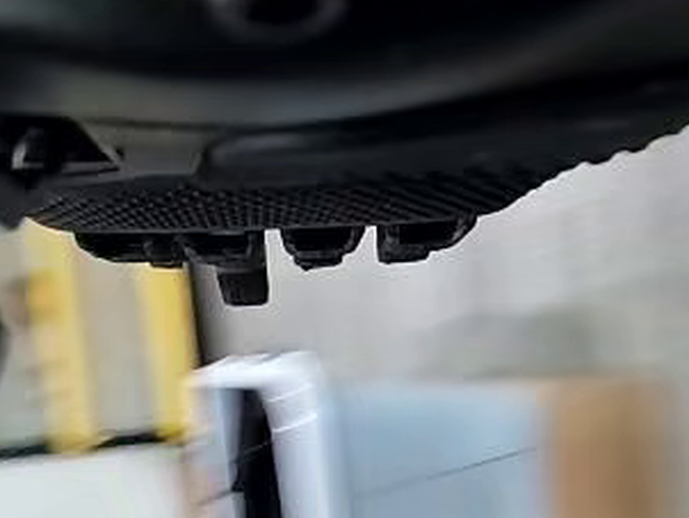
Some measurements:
Which object lies further away from the lens, the spot at pixel (685,430) or the spot at pixel (290,167)? Answer: the spot at pixel (685,430)
Which object lies further away from the lens, the spot at pixel (393,402) or the spot at pixel (642,366)? Answer: the spot at pixel (642,366)
Which object lies further away from the lens, the spot at pixel (676,379) or the spot at pixel (473,119)? Answer: the spot at pixel (676,379)
The spot at pixel (617,126) is how far from the camera? Answer: 8.0 cm
dist the spot at pixel (290,167) to the spot at pixel (617,126)? Answer: 3.3 cm
What's the 3D distance the spot at pixel (685,430) to the spot at pixel (393,402)? Answer: 33.7 cm
